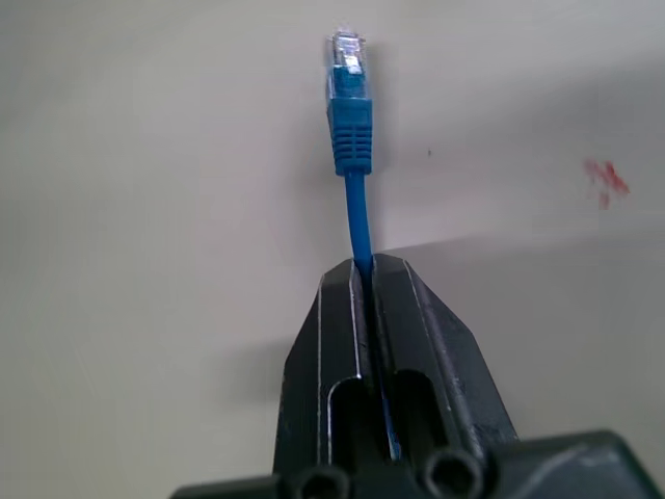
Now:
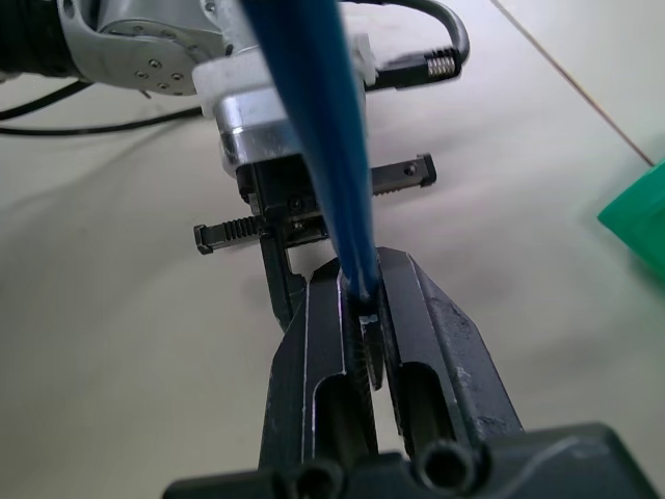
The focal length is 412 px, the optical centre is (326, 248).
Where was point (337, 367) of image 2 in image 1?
on the gripper
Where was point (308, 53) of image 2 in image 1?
moved
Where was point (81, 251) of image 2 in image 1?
out of view
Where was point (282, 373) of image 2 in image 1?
on the gripper
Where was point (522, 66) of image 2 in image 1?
out of view
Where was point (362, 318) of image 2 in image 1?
on the gripper
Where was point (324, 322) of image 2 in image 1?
on the gripper
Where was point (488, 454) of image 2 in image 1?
on the gripper
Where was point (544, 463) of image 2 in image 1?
on the gripper
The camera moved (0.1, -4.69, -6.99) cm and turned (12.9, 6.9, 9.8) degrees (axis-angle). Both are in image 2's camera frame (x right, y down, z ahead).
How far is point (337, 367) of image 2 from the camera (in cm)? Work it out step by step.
Same point in image 1: it moves with the camera, so can't triangulate
Depth by eye ≈ 6.5 cm
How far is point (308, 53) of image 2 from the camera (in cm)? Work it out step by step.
Same point in image 1: it moved, so can't triangulate
Depth by eye ≈ 5.1 cm
